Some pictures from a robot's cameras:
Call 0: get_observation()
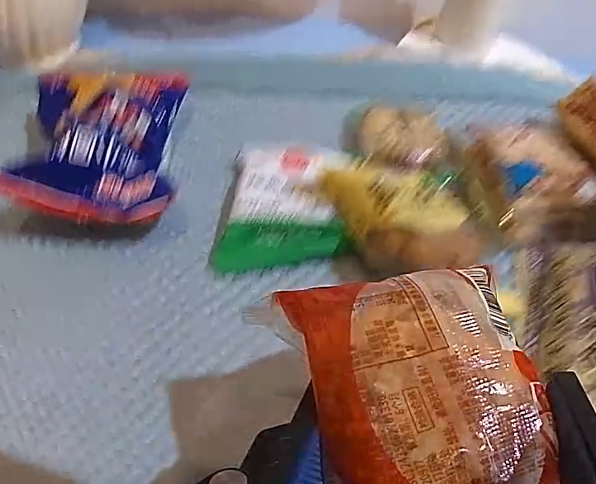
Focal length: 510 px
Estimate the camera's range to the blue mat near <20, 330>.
7.6 inches
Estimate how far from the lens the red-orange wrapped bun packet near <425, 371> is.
4.0 inches
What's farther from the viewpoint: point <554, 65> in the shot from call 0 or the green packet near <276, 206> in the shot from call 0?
Point <554, 65> in the shot from call 0
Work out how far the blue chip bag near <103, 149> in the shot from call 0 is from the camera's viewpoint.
8.4 inches
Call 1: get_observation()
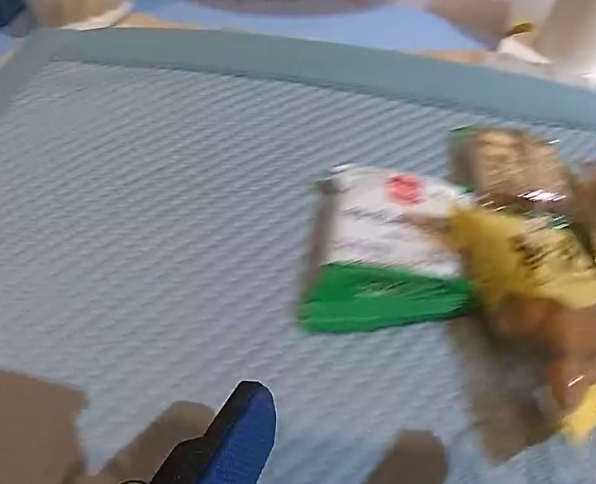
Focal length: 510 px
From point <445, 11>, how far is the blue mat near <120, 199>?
12.1 inches
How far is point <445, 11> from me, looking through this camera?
14.7 inches
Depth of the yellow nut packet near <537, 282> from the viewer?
5.8 inches
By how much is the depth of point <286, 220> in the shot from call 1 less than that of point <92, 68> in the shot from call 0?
4.6 inches
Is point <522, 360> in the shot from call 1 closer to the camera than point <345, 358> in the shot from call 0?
No
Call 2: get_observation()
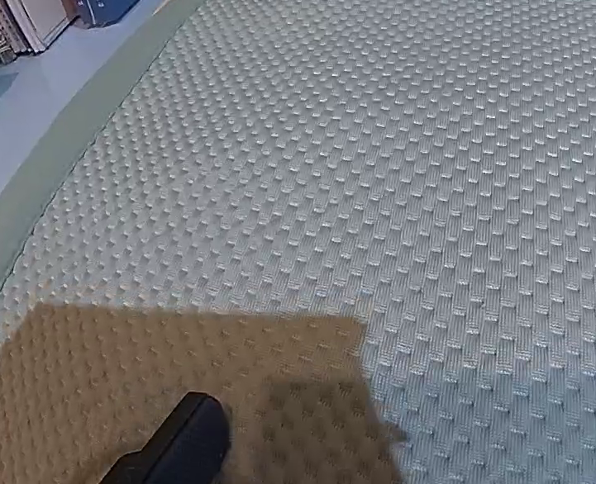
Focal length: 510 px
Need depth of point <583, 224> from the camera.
4.8 inches
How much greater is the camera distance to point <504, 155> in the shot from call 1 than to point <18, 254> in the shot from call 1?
1.6 inches
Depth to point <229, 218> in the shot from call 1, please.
7.9 inches
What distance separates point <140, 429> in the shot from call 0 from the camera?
6.7 inches
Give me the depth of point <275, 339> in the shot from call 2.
4.9 inches
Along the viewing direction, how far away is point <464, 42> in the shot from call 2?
7.3 inches
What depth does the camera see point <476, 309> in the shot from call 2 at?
4.6 inches
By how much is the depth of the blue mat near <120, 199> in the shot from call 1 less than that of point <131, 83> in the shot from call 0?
1.7 inches
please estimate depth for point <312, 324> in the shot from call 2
4.9 inches
